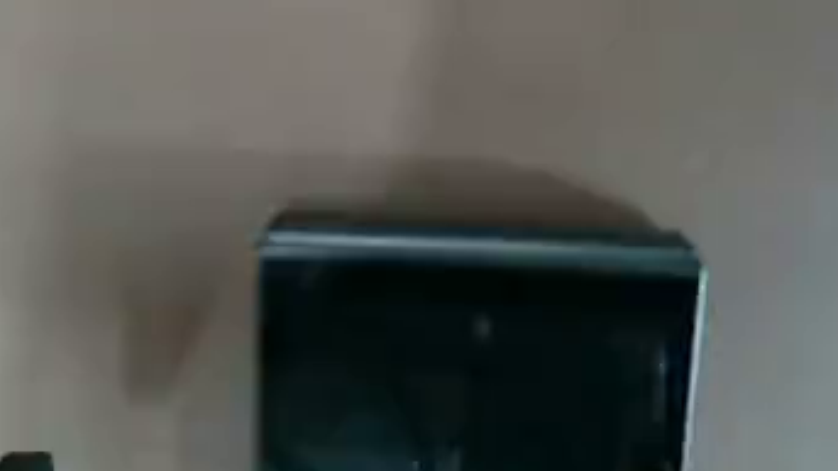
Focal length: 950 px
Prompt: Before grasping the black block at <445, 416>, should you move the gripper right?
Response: Yes.

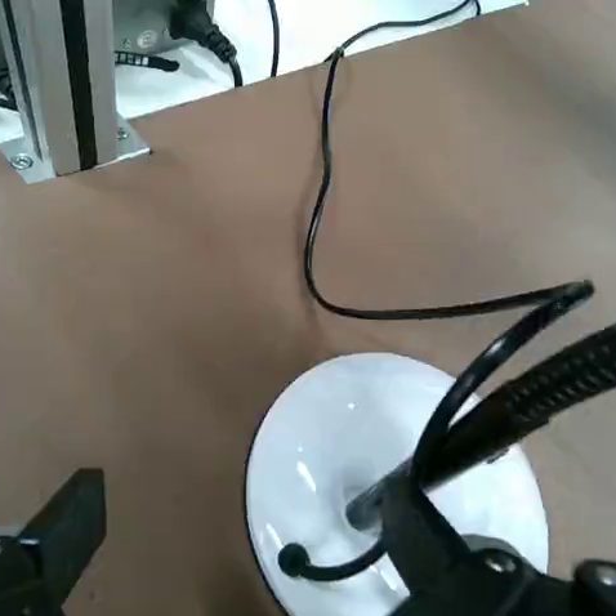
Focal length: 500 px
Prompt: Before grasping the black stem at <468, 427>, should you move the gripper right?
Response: Yes.

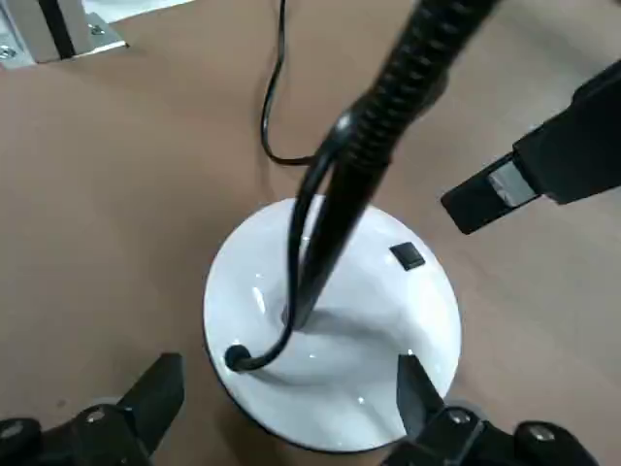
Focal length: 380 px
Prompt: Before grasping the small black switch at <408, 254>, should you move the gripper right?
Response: Yes.

